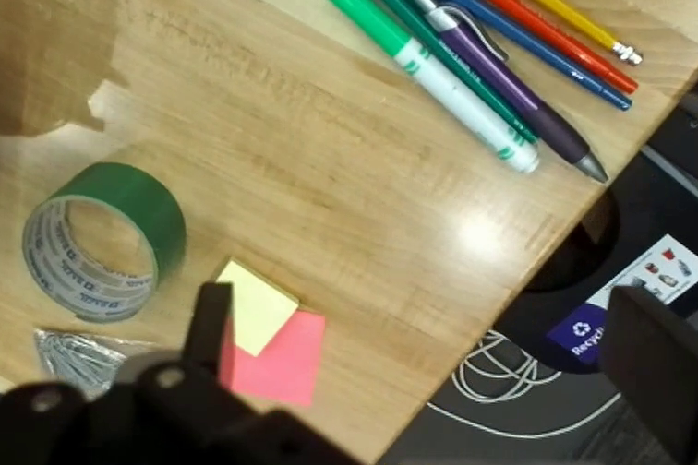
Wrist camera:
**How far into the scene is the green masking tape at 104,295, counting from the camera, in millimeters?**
~421 mm

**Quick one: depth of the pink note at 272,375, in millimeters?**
~455 mm

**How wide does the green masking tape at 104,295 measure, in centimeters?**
~9.5 cm

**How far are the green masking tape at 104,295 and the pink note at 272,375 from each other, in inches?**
~4.8 in

